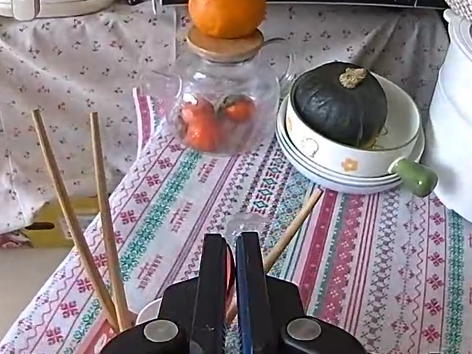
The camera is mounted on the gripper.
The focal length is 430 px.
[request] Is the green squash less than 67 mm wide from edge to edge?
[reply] No
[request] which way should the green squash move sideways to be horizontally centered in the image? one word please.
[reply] left
